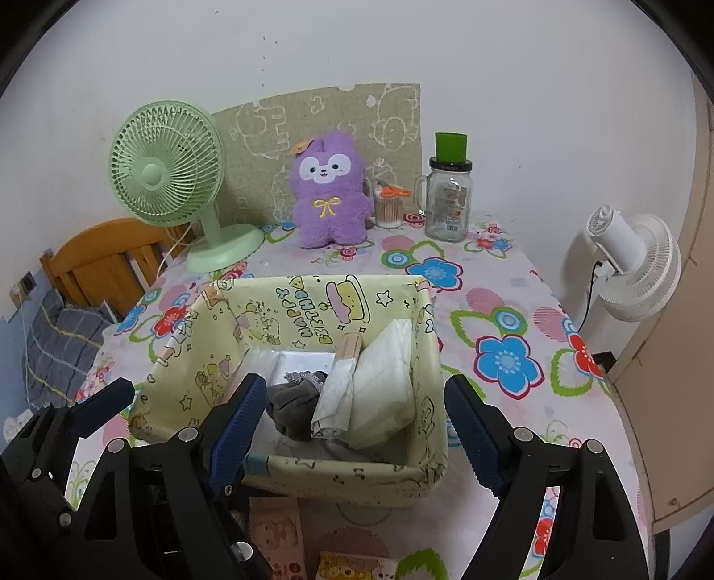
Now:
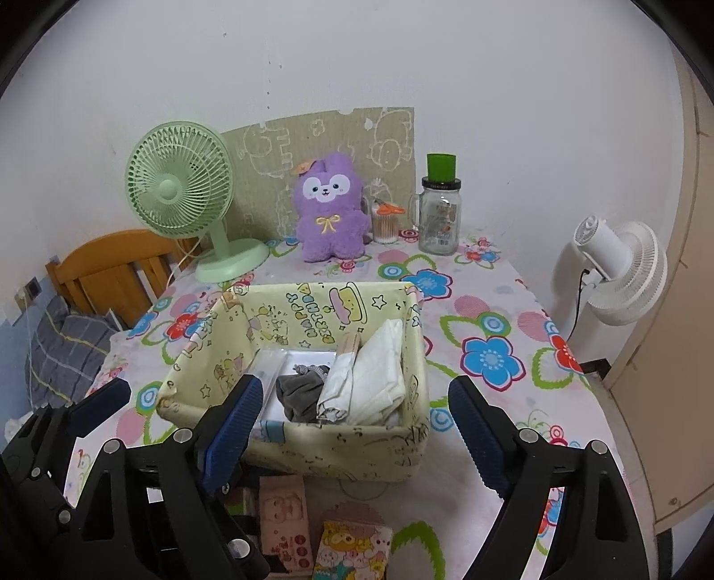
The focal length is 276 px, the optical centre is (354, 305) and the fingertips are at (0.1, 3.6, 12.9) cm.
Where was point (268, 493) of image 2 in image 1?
[259, 517]
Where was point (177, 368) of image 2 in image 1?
[152, 380]
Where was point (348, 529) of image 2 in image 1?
[348, 562]
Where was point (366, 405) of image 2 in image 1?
[368, 425]
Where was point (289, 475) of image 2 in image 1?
[282, 497]
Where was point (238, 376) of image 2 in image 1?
[224, 381]
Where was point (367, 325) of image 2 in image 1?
[371, 324]
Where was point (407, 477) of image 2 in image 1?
[414, 504]
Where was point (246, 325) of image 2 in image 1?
[233, 324]
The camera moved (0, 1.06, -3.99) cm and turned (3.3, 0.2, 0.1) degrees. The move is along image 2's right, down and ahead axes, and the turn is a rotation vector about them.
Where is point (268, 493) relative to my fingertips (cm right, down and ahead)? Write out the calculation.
In image 1: (259, 517)
Lens distortion: too large to triangulate
Estimated depth ≈ 18.4 cm
Right of the camera ≈ -7.3 cm
Down from the camera ≈ 15.9 cm
Offset = (right, down, depth) − fingertips = (-7.3, 15.9, 18.4) − (0.1, 3.6, 12.9) = (-7.4, 12.3, 5.5) cm
Is that point where the fingertips would close? no
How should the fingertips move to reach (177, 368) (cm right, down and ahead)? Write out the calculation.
In image 1: (152, 380)
Lens distortion: too large to triangulate
Estimated depth ≈ 19.0 cm
Right of the camera ≈ -14.7 cm
Down from the camera ≈ 5.2 cm
Offset = (right, down, depth) − fingertips = (-14.7, 5.2, 19.0) − (0.1, 3.6, 12.9) = (-14.8, 1.6, 6.1) cm
Is that point where the fingertips would close? no
